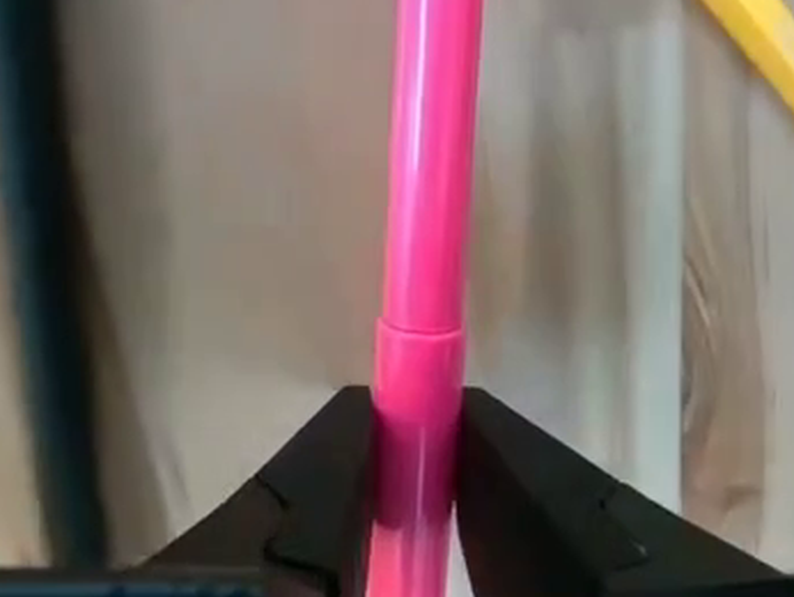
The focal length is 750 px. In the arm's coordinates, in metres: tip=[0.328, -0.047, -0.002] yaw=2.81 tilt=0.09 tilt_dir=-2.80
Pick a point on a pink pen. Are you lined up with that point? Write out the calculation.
Pink pen: at (409, 313)
Where the gripper would land: (425, 425)
Offset right in the picture ~ -0.005 m
Offset up in the picture ~ 0.021 m
Picture right, in the arm's axes = (cos(yaw), sin(yaw)) = (cos(2.81), sin(2.81)) = (-0.946, 0.326)
Picture up, in the arm's axes = (-sin(yaw), cos(yaw)) = (-0.326, -0.946)
Move = offset right * picture right + offset up * picture up = -0.005 * (-0.946, 0.326) + 0.021 * (-0.326, -0.946) = (-0.002, -0.021) m
Target = tip + move = (0.328, -0.047) + (-0.002, -0.021) = (0.326, -0.068) m
Distance to move = sqrt((-0.002)**2 + (-0.021)**2) = 0.021 m
Lined up (within 0.02 m)? 0.021 >= 0.02, so no
